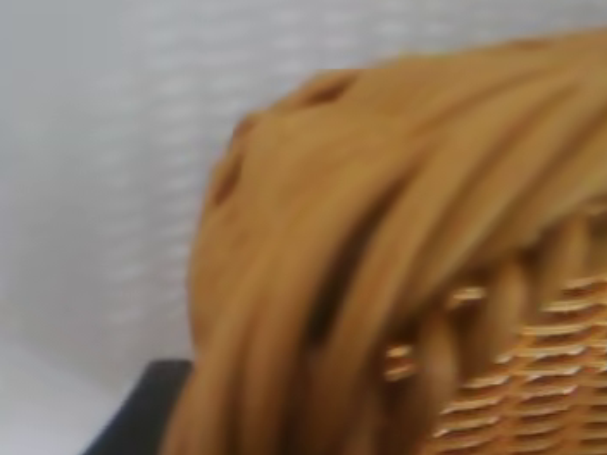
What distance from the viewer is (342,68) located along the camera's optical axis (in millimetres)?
192

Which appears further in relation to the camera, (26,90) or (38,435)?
(38,435)

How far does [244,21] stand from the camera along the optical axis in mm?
180

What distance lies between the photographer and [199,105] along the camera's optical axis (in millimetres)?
185

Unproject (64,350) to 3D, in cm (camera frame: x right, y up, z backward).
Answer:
(-5.5, -2.8, -19.9)

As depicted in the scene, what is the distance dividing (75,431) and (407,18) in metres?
0.12

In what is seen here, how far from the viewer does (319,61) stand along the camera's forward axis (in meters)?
0.19

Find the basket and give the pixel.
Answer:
(319, 364)

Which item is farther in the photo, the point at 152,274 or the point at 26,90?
the point at 152,274

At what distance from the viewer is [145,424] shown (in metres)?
0.10

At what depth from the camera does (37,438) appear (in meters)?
0.21

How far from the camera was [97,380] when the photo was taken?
0.676 feet

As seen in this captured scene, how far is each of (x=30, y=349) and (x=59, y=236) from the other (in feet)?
0.09

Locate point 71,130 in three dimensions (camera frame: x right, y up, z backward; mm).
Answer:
(-47, 20, -176)

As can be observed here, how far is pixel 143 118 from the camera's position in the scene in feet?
0.59

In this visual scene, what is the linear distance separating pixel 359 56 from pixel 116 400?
0.10m

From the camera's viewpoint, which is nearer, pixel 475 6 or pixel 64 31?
pixel 64 31
